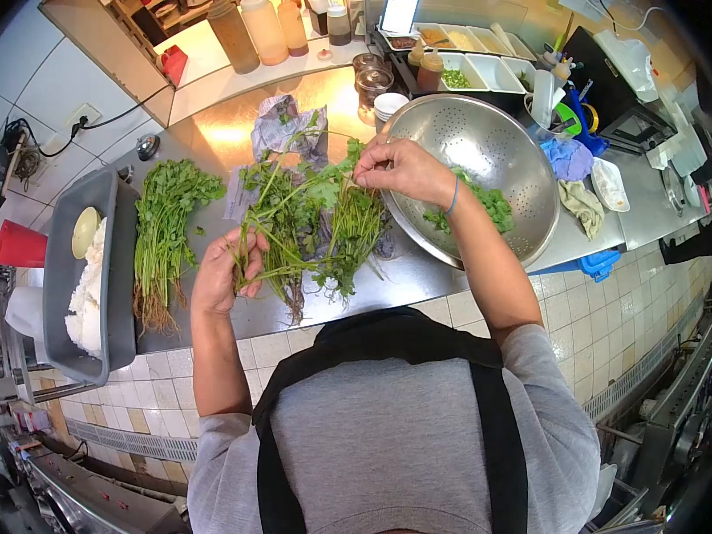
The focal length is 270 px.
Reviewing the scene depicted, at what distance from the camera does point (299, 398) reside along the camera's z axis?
0.720 ft

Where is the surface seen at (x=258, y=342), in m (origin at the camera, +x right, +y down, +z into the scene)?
(-0.495, 0.382, 1.291)

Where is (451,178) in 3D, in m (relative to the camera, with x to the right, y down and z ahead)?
(0.101, -0.094, 0.267)

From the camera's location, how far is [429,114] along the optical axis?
441mm

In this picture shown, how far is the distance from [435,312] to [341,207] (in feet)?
2.925

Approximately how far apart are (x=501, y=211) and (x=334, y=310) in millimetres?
370

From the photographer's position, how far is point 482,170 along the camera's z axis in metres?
0.498

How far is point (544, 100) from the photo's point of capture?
1.396 feet

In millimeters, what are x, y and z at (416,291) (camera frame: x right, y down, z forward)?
(109, 43, 486)

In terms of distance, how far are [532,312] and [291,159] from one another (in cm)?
50.9

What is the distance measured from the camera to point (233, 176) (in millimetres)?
517

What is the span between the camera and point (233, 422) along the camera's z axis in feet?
0.890

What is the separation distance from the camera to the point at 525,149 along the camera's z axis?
41.1 centimetres

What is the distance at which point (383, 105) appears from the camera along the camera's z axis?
47.8cm

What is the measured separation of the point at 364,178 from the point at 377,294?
0.776 ft

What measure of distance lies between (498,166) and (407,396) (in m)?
0.489

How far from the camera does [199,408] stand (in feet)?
1.011

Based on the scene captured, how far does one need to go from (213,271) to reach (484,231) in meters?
0.306
